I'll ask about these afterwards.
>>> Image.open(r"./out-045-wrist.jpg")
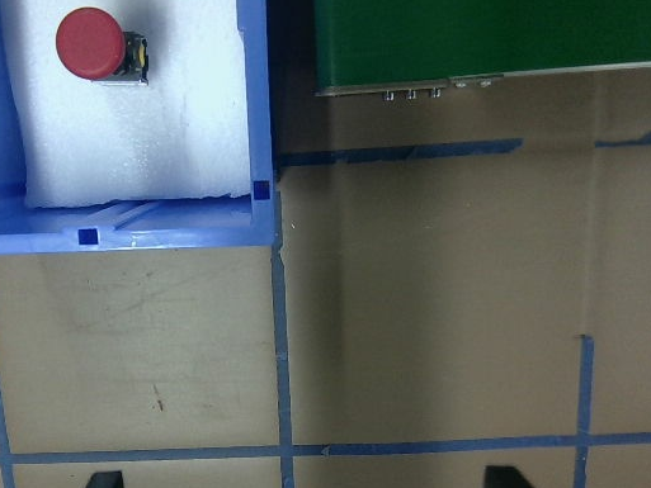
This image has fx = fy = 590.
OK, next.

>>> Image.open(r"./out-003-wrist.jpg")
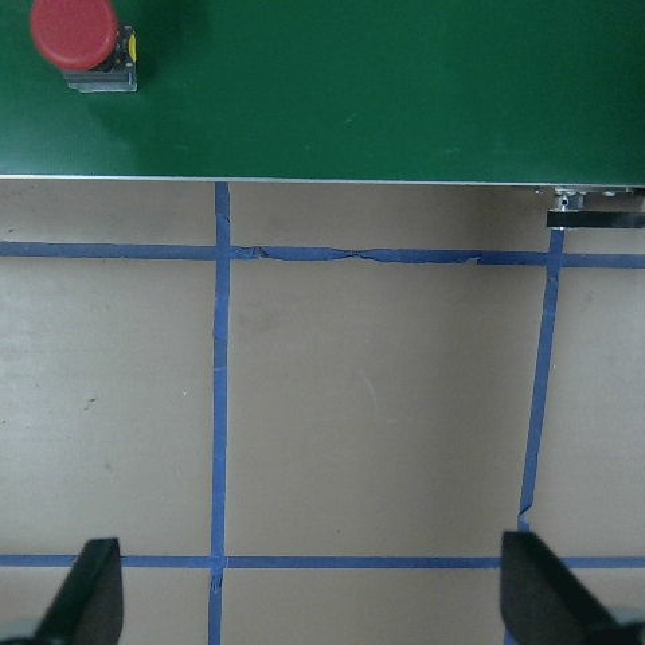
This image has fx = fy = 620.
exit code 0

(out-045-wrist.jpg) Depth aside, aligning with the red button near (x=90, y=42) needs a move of 10.4 cm left and 16.5 cm up.
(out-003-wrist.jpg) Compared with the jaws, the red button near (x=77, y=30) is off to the left.
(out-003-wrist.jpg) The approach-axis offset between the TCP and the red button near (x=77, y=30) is 15.3 cm.
